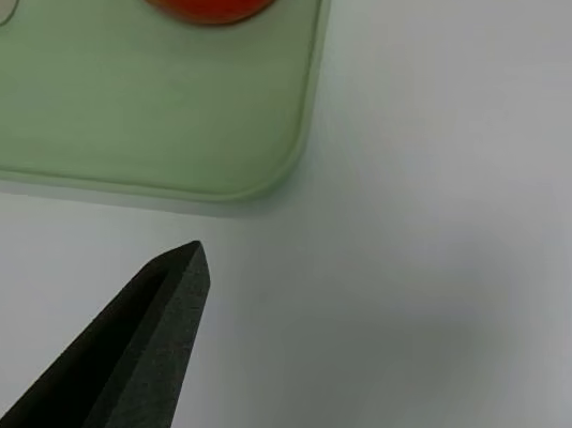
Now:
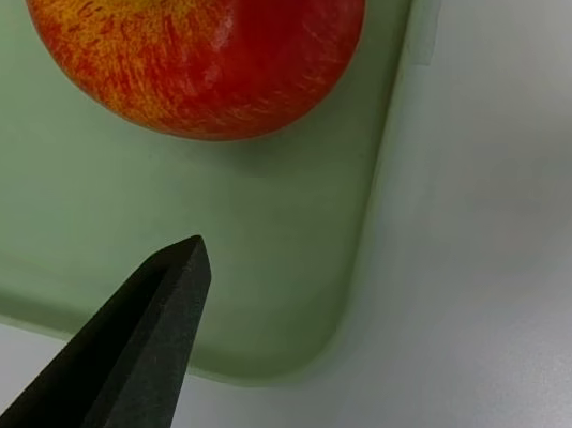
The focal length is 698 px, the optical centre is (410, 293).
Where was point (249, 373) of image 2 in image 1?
[228, 209]
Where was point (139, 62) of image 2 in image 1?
out of view
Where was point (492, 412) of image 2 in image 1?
[419, 214]
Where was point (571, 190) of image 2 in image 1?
[458, 51]
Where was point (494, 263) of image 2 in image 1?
[409, 106]
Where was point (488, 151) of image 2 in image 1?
[397, 31]
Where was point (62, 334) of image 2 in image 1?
[78, 195]
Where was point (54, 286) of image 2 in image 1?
[72, 162]
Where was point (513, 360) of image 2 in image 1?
[431, 173]
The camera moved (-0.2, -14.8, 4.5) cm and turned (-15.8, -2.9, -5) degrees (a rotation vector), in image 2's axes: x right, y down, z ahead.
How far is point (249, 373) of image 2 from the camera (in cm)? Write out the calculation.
Match in image 1: (228, 209)
Lens distortion: small
With the camera's turn undone = (228, 209) rotated by (15.8, 2.9, 5) degrees = (270, -12)
Disparity in y = -12 - 373 = -385 px
Pixels from centre = -12 - 293 = -305 px
Depth = (focal length * move down - pixels from centre * move ahead) / disparity = (698 * (-14.8) - (-305) * 4.5) / (-385) = (-10330.4 - (-1372.5)) / (-385) = -8957.9 / (-385) = 23.3 cm
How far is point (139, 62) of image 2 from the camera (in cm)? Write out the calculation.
Match in image 1: out of view, so can't triangulate
Depth ≈ 15.3 cm
